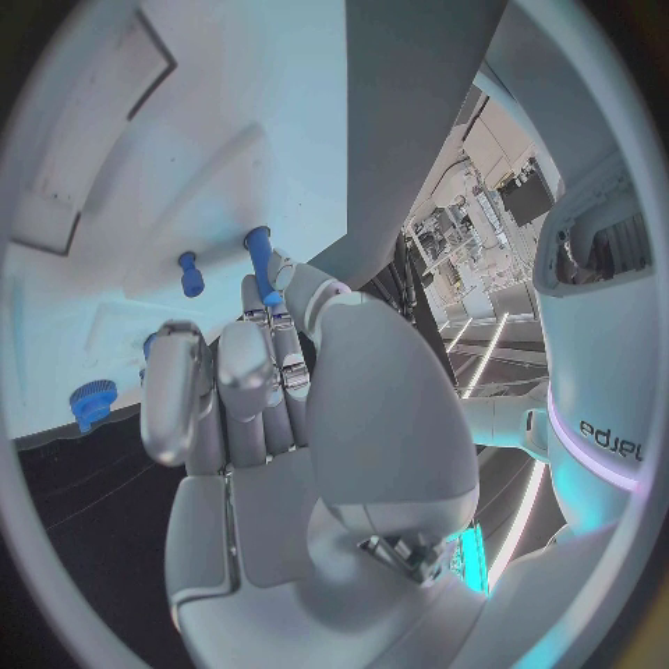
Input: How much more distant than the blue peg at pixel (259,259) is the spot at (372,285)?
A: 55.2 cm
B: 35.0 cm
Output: A
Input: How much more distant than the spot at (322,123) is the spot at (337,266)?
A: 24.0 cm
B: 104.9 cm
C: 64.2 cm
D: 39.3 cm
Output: A
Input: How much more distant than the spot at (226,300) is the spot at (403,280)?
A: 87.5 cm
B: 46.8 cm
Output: B
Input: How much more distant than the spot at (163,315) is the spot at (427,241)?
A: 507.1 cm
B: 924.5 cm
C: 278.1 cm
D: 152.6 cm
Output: C
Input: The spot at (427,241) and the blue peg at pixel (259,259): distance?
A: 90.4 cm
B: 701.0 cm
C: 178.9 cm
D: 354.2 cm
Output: D
